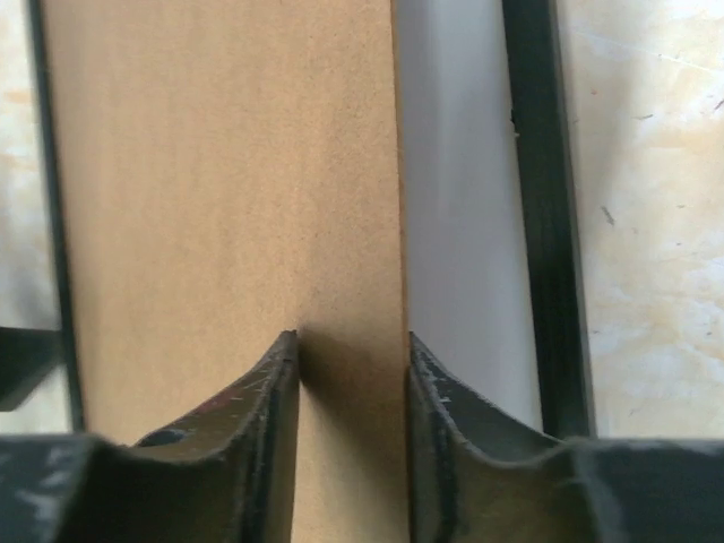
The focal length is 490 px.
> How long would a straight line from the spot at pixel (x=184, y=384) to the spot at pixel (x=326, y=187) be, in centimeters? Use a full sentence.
The straight-line distance between the spot at pixel (x=184, y=384) and the spot at pixel (x=326, y=187) is 13.5 centimeters.
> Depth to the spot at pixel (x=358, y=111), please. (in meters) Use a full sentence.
The spot at pixel (x=358, y=111) has a depth from the camera of 0.140 meters.
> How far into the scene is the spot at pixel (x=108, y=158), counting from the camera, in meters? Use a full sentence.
From the viewpoint of this photo, the spot at pixel (x=108, y=158) is 0.291 meters away.
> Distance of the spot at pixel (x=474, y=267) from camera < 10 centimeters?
No.
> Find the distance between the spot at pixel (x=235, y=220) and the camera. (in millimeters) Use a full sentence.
Relative to the camera, the spot at pixel (x=235, y=220) sits at a depth of 190 millimeters.
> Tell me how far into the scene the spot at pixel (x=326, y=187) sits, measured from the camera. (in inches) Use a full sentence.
The spot at pixel (x=326, y=187) is at a depth of 5.9 inches.
